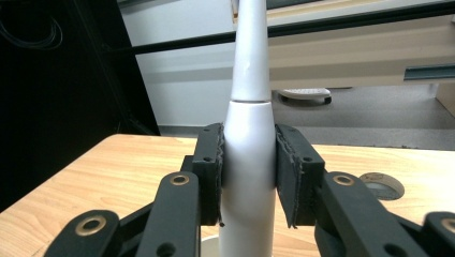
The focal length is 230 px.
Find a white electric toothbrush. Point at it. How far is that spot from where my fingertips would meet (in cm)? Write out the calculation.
Where the fingertips would meet: pixel (245, 141), depth: about 11.2 cm
White electric toothbrush: pixel (248, 172), depth: about 9.1 cm
Ahead = object depth - fingertip depth = 9.1 - 11.2 = -2.1 cm
Right of the fingertips: about 0.0 cm
Down from the fingertips: about 1.1 cm
Straight-line distance = sqrt(ahead^2 + right^2 + down^2) = sqrt((-2.1)^2 + 0.0^2 + 1.1^2) = 2.4 cm
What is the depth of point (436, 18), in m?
0.962
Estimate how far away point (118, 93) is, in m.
1.417
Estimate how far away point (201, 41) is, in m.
1.033
